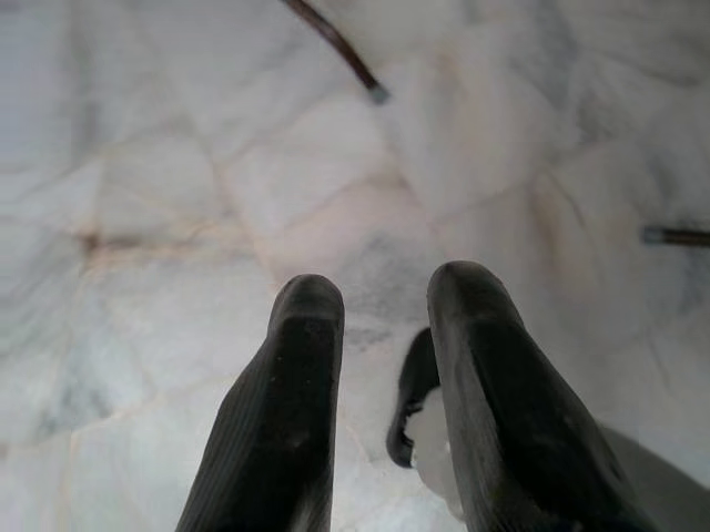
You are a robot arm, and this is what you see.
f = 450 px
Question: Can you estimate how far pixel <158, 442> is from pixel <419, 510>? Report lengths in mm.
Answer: My estimate is 382 millimeters.

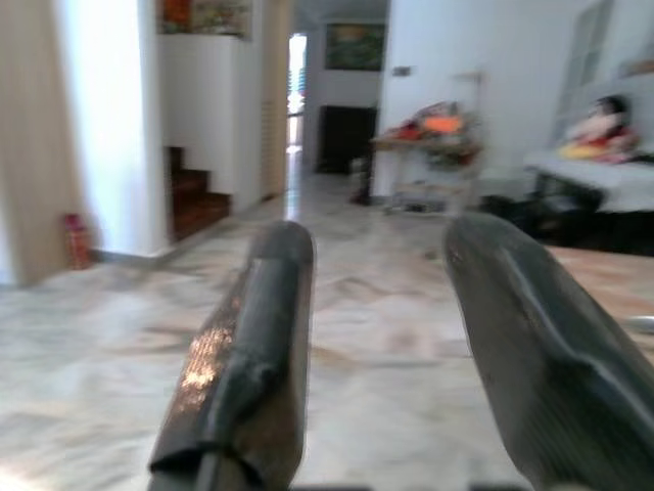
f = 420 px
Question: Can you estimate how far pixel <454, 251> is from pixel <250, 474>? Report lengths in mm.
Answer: My estimate is 61 millimeters.

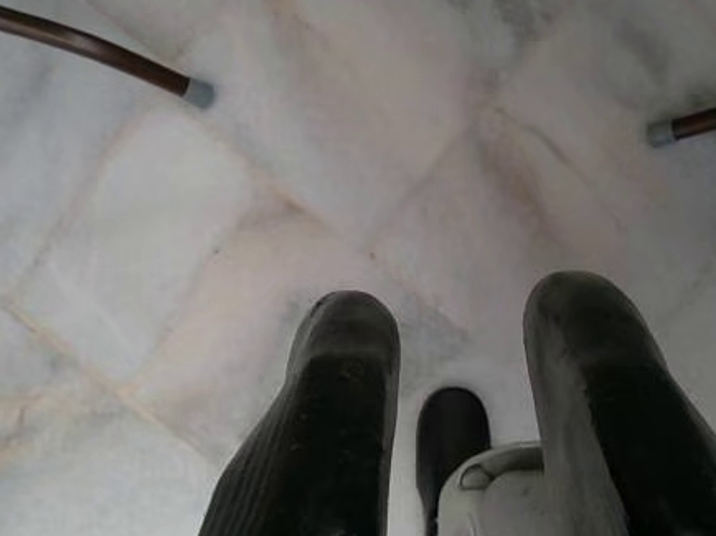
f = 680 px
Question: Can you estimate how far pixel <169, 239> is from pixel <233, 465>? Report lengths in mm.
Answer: My estimate is 642 millimeters.

